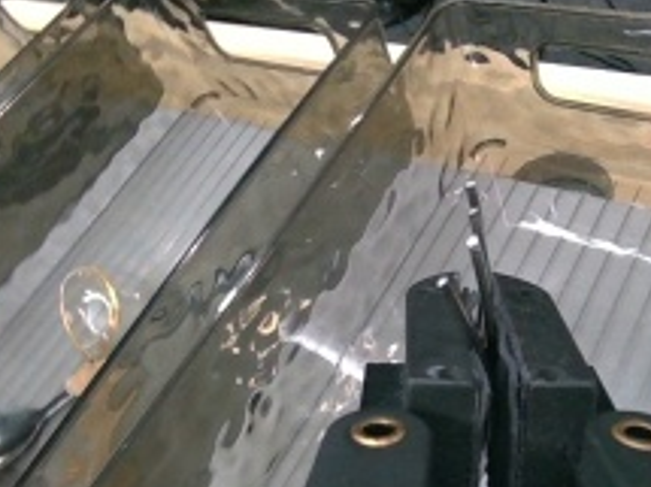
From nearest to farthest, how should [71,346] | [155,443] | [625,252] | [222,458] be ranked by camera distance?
[155,443] → [222,458] → [625,252] → [71,346]

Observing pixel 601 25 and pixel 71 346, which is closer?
pixel 601 25

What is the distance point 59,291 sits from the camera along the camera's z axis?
34.7cm

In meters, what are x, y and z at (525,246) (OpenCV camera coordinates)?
(0.082, 0.001, 0.264)

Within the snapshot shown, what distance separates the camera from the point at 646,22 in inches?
8.43

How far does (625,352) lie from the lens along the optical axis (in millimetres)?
223

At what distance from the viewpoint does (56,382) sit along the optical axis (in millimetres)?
311

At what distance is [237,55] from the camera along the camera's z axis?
354mm

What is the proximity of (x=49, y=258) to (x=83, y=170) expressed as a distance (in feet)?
0.164

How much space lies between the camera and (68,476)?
0.201 m

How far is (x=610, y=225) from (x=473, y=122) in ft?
0.255

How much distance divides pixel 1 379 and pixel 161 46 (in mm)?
189

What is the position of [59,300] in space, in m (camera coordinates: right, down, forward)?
(-0.130, 0.029, 0.342)

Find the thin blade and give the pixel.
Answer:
(476, 240)

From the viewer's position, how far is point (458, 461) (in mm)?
73

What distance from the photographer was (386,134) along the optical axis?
0.248 m

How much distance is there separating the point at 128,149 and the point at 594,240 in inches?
10.26

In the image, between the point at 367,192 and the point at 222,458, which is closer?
the point at 222,458
